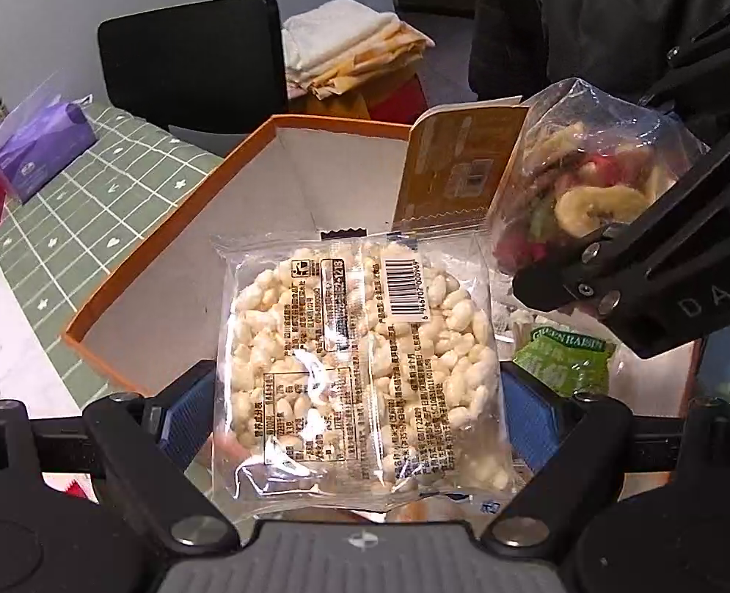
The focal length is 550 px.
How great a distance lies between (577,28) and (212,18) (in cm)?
45.9

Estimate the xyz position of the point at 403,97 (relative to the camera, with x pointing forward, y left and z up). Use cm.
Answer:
(105.6, -8.0, 40.0)

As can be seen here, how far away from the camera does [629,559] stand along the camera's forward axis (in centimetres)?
5.3

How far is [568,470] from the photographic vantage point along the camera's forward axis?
0.249 feet

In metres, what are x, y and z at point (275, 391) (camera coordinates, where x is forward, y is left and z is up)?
(0.134, 0.022, -0.024)

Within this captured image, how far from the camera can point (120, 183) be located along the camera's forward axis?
0.61 meters

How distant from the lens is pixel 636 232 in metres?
0.12

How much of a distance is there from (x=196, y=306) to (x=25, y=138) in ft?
1.67

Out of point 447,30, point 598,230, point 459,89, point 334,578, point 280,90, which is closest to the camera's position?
point 334,578

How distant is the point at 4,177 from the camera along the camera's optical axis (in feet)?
2.05

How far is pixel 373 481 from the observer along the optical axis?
0.413 ft

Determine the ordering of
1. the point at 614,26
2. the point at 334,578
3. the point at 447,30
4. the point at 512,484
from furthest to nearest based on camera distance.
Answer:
the point at 447,30 → the point at 614,26 → the point at 512,484 → the point at 334,578

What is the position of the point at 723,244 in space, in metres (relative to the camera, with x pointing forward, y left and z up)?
(0.091, -0.071, 0.008)

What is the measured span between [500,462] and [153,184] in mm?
556

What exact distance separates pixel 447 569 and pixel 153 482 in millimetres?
43

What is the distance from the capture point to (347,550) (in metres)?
0.06

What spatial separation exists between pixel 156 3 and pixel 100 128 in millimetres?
397

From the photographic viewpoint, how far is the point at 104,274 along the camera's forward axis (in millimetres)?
497

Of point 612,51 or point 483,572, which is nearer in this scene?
point 483,572

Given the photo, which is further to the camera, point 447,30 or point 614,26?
point 447,30

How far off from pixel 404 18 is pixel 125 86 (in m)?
2.17

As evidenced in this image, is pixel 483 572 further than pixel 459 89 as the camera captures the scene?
No

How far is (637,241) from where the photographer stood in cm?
12.4
